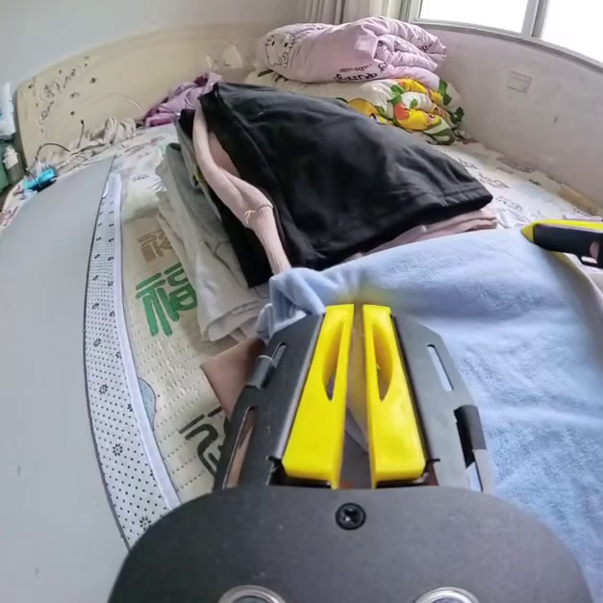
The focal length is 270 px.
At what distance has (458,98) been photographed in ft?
3.100

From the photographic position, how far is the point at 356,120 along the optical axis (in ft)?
0.885

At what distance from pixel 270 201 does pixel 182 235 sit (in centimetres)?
19.5

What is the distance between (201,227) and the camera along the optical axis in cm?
32.1

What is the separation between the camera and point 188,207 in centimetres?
35.4

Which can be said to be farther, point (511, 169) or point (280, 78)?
point (280, 78)

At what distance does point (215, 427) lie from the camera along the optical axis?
218 millimetres

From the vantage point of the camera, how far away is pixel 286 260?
0.777ft

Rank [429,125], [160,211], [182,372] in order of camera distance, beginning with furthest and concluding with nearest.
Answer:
1. [429,125]
2. [160,211]
3. [182,372]

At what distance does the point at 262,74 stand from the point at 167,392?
1634 millimetres

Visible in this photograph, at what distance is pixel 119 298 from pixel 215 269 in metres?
0.160

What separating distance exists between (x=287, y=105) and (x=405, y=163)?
175 mm

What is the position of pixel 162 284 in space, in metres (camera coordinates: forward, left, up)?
(0.344, 0.188, 0.023)

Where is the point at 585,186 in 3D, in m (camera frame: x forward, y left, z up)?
(0.653, -1.171, 0.518)

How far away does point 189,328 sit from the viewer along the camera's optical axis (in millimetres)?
293

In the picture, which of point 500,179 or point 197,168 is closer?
point 197,168

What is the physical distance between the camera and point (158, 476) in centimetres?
18.3

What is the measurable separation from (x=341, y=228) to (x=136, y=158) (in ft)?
3.355

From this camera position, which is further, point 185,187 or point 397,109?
point 397,109

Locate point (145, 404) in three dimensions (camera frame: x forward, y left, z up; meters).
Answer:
(0.233, 0.155, -0.096)

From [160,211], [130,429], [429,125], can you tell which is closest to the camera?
[130,429]

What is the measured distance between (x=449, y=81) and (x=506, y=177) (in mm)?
722

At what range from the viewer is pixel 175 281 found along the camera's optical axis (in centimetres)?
34.8
